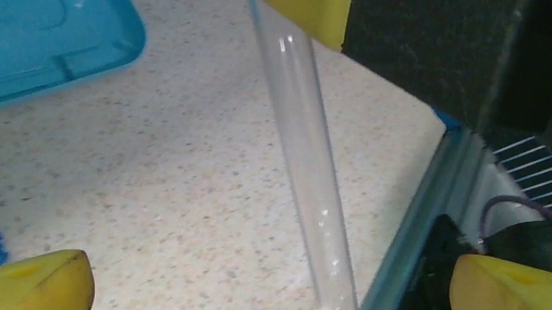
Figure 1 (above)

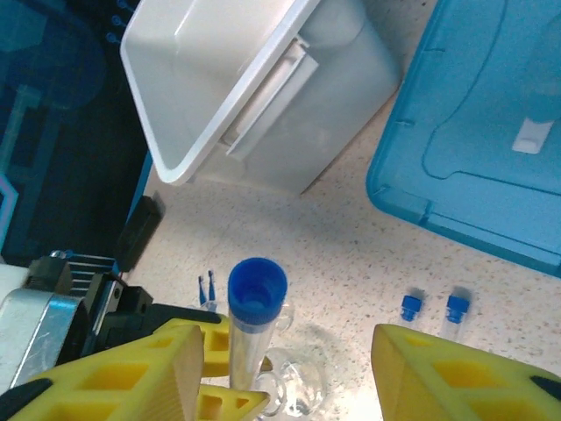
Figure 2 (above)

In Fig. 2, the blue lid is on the right.
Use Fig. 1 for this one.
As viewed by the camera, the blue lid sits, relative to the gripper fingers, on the left.
